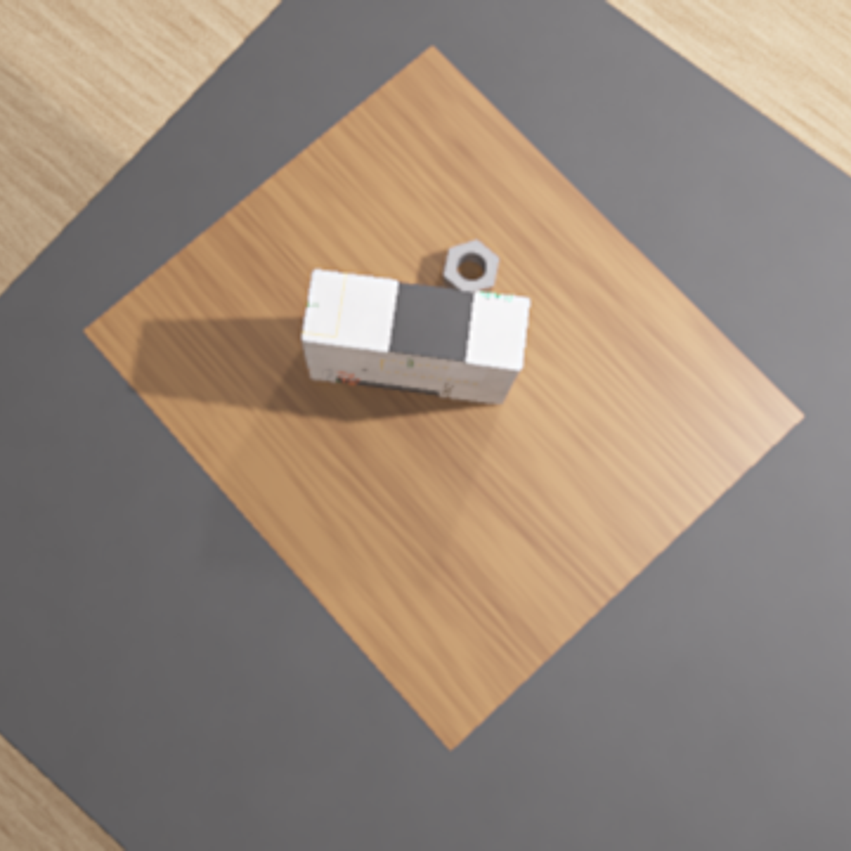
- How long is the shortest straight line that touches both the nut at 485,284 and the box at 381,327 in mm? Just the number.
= 27
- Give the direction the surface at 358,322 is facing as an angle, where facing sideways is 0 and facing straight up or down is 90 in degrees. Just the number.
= 90
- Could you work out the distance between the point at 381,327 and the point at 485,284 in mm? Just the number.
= 130
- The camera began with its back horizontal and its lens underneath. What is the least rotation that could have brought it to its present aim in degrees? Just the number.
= 12
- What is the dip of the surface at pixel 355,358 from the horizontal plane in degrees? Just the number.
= 89
